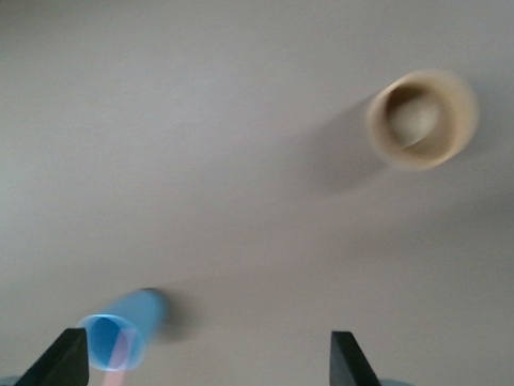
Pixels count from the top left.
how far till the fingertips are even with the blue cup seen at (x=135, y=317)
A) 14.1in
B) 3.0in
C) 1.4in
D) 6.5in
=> A) 14.1in
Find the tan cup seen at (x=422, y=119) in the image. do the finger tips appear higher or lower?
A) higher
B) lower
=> B) lower
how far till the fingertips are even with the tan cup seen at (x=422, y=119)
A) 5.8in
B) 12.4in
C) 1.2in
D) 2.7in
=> B) 12.4in
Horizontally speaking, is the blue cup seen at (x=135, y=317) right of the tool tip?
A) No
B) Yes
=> A) No
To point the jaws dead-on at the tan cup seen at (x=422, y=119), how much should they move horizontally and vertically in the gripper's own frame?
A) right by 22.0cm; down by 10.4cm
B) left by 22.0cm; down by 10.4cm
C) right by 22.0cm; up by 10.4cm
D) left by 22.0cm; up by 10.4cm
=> C) right by 22.0cm; up by 10.4cm
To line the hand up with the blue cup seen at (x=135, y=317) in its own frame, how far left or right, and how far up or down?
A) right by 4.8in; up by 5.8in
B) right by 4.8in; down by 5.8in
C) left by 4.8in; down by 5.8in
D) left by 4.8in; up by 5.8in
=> C) left by 4.8in; down by 5.8in
